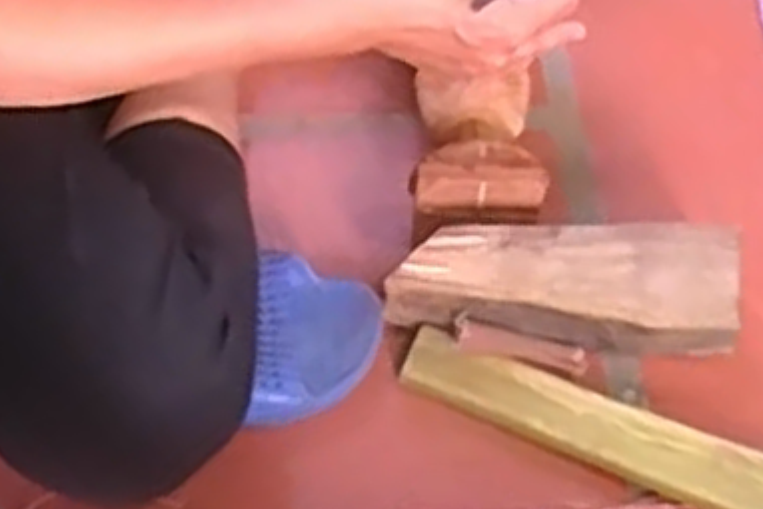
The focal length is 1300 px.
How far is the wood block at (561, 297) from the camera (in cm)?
73.2
